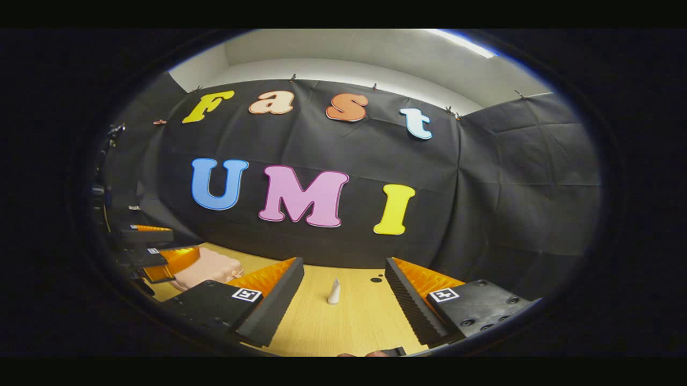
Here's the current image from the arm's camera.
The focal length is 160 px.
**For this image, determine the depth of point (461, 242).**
67.2 centimetres.

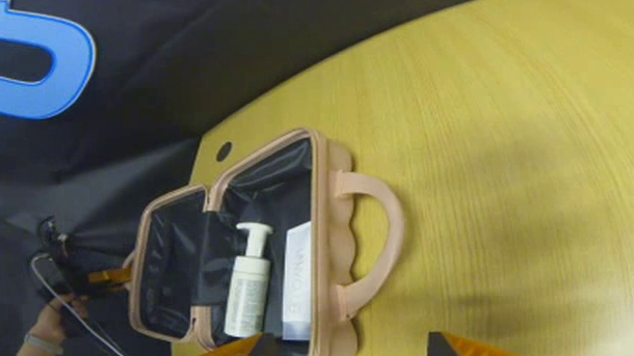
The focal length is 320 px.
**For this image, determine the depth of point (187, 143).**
67.5 centimetres.

